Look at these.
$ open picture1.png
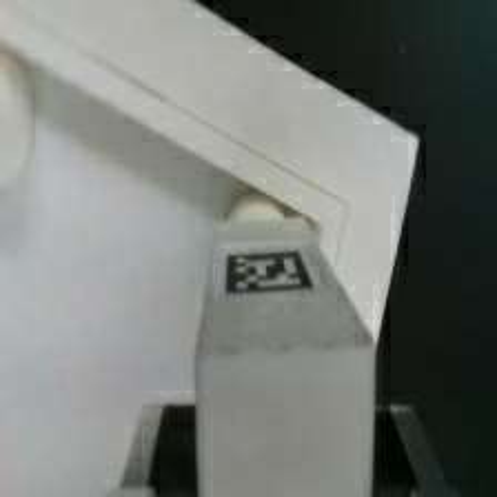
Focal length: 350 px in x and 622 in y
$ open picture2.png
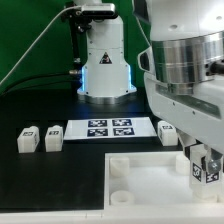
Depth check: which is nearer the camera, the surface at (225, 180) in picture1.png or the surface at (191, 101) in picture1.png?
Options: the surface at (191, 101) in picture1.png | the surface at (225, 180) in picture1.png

the surface at (191, 101) in picture1.png

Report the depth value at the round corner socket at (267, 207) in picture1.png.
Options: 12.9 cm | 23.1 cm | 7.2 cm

12.9 cm

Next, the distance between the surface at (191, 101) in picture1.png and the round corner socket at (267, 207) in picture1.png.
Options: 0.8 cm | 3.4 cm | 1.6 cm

3.4 cm

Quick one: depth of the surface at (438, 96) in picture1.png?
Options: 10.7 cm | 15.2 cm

15.2 cm

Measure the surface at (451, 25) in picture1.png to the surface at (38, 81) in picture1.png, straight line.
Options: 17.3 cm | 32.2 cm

17.3 cm

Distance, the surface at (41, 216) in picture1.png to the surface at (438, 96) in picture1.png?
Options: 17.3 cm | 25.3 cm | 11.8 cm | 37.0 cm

17.3 cm

